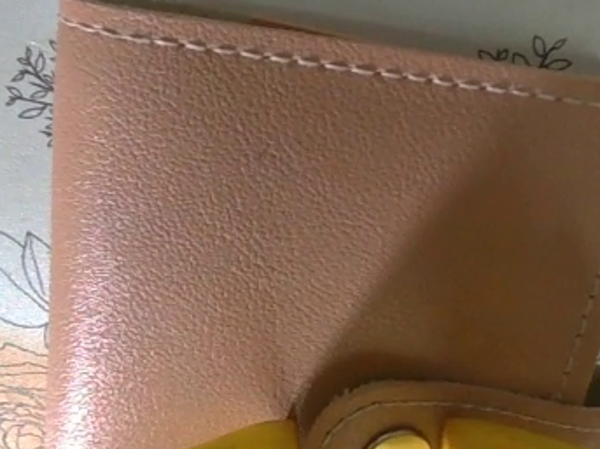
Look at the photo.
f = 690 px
> What is the depth value of the card holder at <326, 210>? (Unit: metres)
0.078 metres
> Determine the additional camera distance of the spot at pixel <30, 208> over the spot at pixel <495, 189>. (Unit: metres)
0.029 metres
> How far does the card holder at <326, 210> sit from the spot at pixel <252, 18>? (Unit: metres)
0.030 metres
> Let me know the depth of the spot at pixel <226, 159>. (Unit: metres)
0.077 metres
